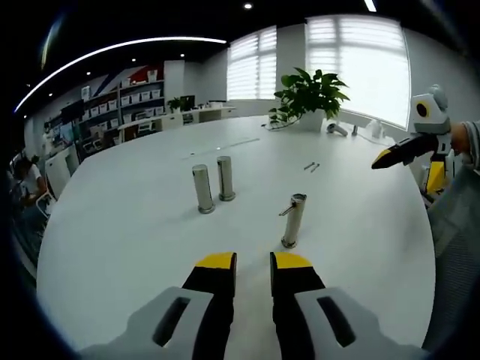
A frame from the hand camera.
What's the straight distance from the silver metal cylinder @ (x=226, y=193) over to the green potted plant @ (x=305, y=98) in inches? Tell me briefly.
About 28.0 inches, straight-line.

